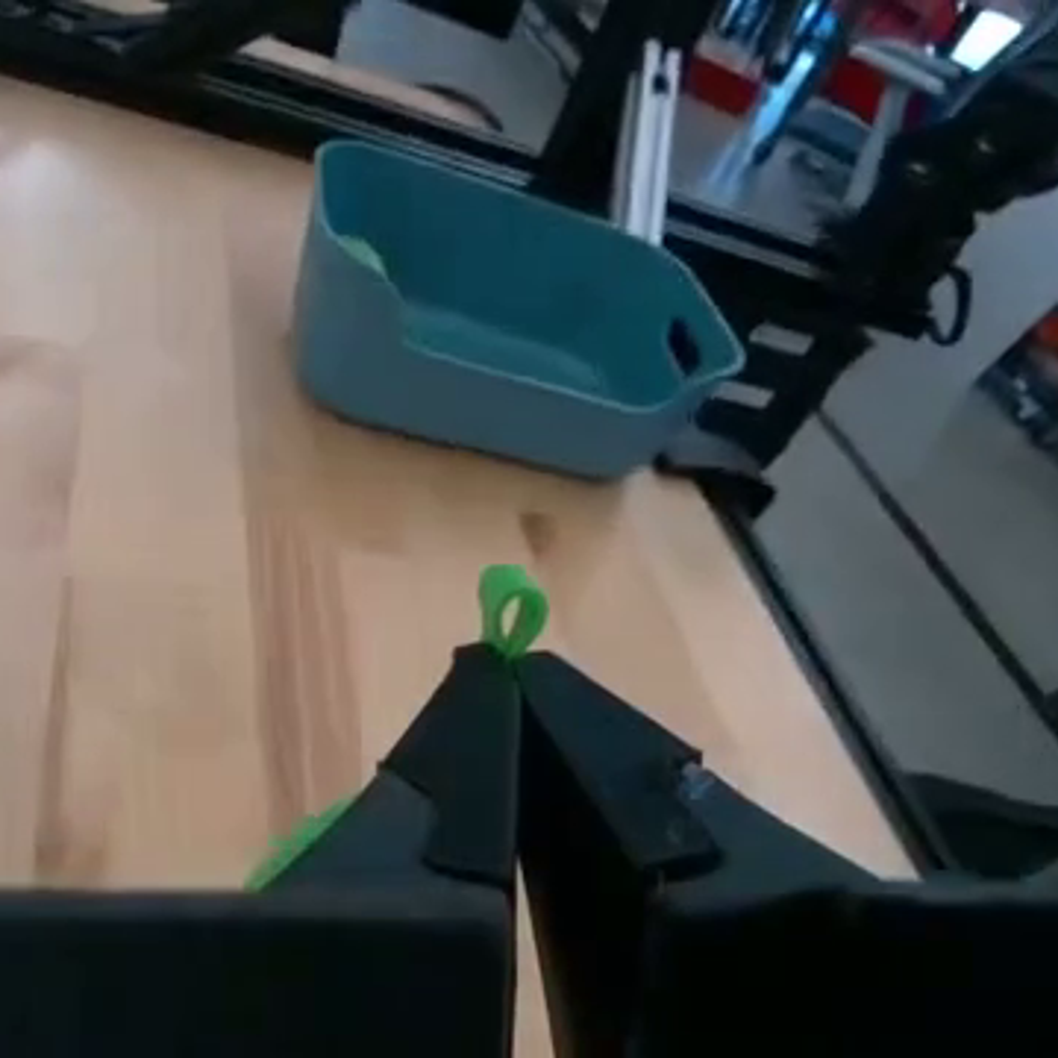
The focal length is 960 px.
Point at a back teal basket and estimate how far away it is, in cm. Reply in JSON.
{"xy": [509, 336], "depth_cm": 40.4}
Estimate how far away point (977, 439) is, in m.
2.92
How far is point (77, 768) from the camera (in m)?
0.20
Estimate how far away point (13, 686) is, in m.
0.20
